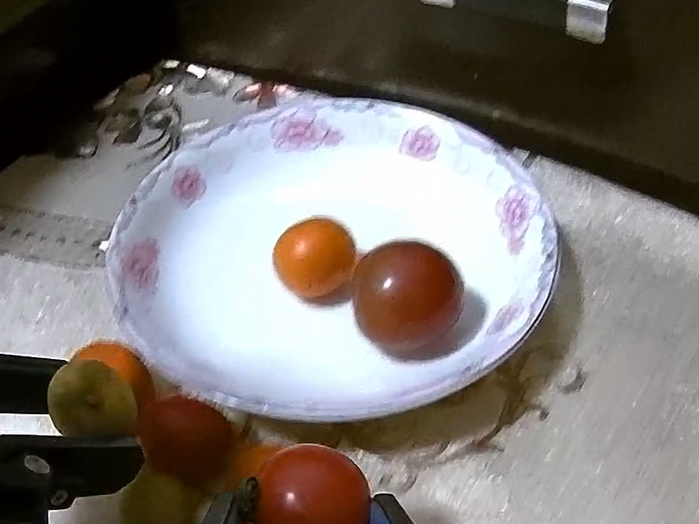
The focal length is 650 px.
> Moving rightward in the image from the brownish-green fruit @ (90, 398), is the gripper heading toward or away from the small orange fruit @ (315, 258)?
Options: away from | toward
toward
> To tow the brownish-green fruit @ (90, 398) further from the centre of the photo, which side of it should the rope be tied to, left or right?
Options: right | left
left
